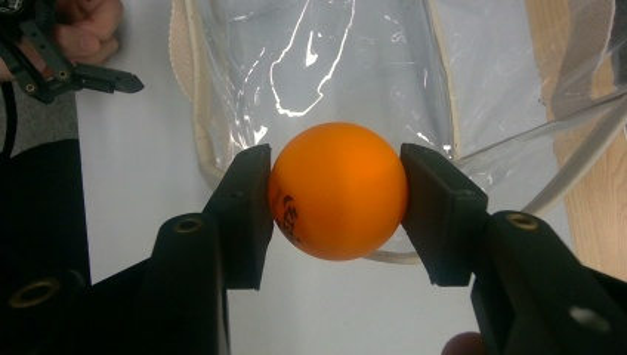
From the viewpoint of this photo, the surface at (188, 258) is 6.2cm away.
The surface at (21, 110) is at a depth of 105.6cm.
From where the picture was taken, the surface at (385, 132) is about 33.9cm away.
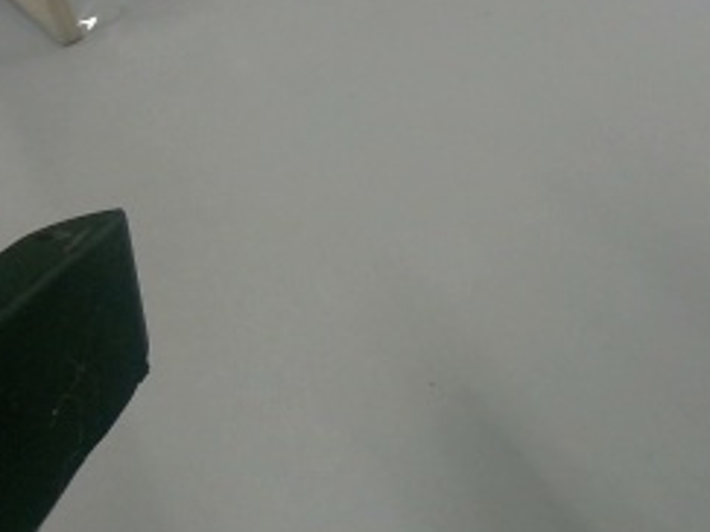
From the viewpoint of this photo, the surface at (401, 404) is 17.9cm away.
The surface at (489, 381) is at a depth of 17.9cm.
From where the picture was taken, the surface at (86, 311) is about 7.5cm away.
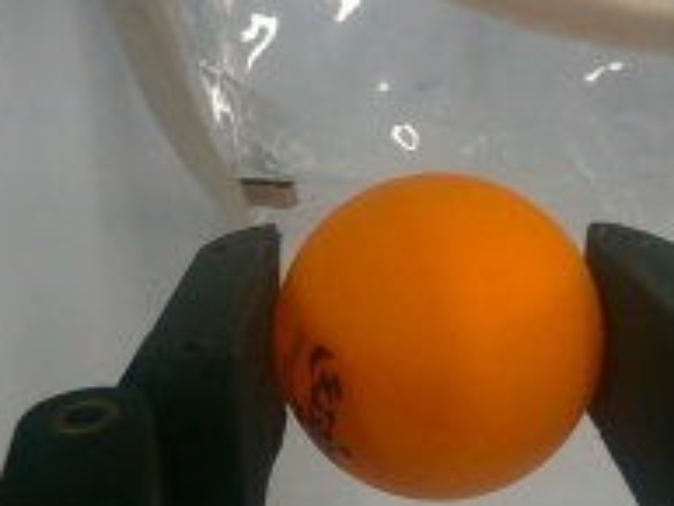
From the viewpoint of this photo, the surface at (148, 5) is 13.7cm away.
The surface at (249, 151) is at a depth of 30.6cm.
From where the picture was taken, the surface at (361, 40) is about 31.0cm away.
